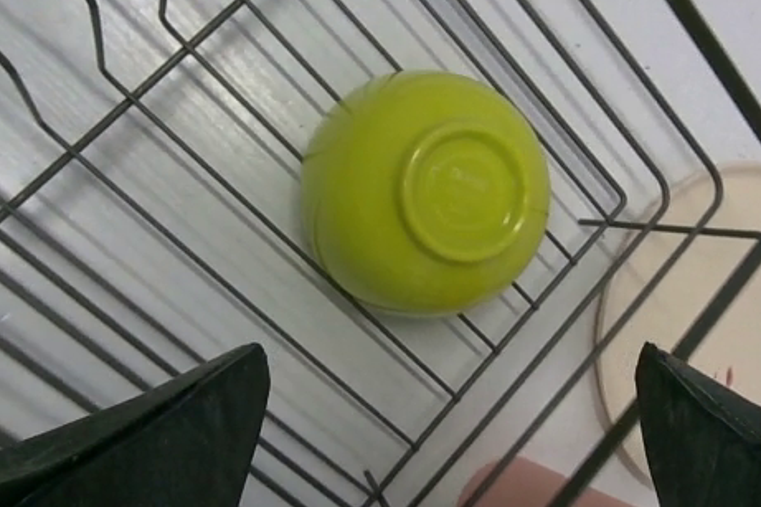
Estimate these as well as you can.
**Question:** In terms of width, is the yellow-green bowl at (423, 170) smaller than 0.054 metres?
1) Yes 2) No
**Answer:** 2)

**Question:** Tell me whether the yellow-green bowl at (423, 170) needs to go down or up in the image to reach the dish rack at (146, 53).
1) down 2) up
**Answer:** 2)

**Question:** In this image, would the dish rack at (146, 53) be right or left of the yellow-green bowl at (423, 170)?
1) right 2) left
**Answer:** 2)

